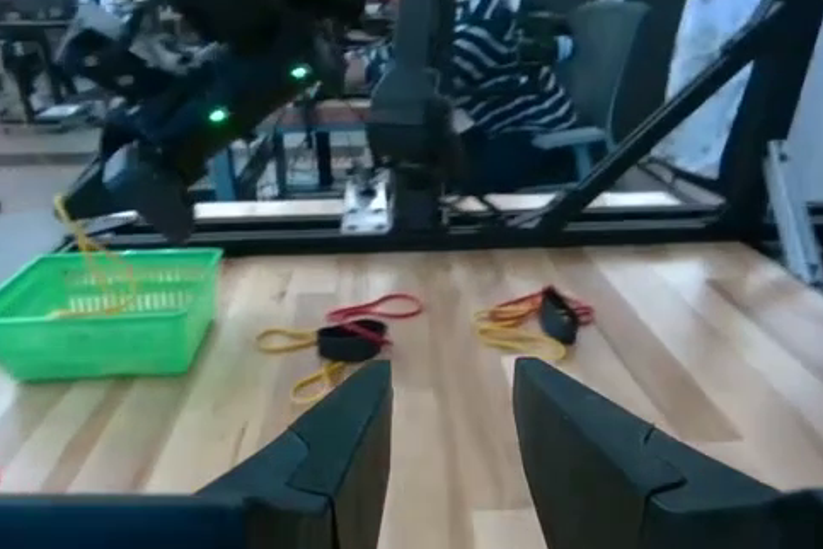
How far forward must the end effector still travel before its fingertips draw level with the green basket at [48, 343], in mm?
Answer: 241 millimeters
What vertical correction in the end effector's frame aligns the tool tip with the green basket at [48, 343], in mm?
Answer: down by 107 millimeters
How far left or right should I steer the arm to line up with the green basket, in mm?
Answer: left by 257 millimeters
